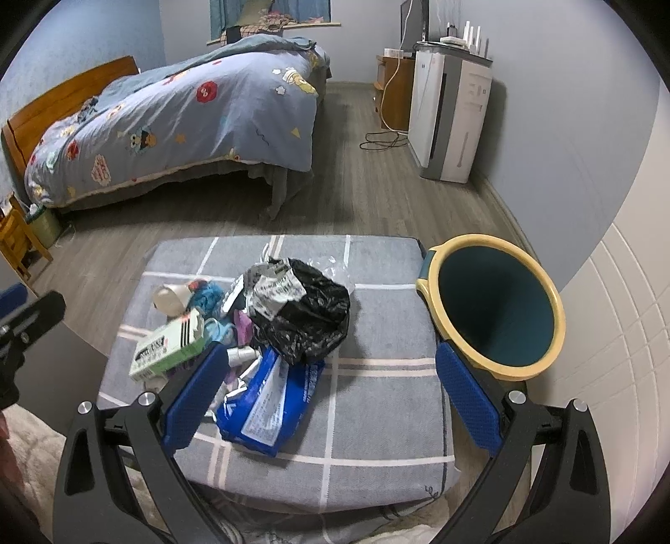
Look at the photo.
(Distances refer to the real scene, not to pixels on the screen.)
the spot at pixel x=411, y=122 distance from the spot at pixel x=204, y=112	98.1 cm
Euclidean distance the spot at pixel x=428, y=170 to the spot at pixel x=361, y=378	99.1 cm
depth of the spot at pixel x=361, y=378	29.2 cm
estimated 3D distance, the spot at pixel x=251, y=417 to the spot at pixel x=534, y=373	34.3 cm
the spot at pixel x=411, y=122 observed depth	110.3 cm
